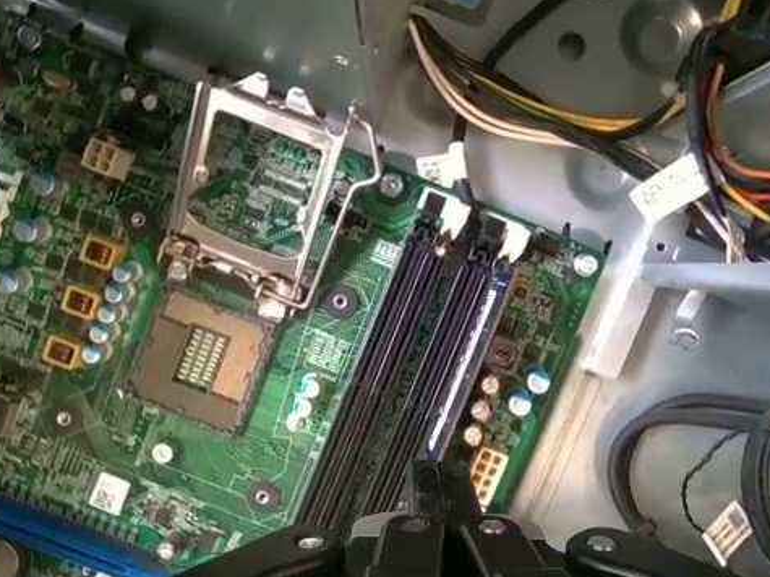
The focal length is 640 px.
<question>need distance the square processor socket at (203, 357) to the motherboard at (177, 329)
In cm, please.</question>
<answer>approx 1.3 centimetres</answer>
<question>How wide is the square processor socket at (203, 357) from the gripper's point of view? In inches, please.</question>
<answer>1.6 inches or so.</answer>
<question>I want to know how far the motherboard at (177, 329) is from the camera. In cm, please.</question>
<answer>The motherboard at (177, 329) sits about 22.1 centimetres away.</answer>
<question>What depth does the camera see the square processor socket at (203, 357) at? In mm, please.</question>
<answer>223 millimetres, roughly.</answer>
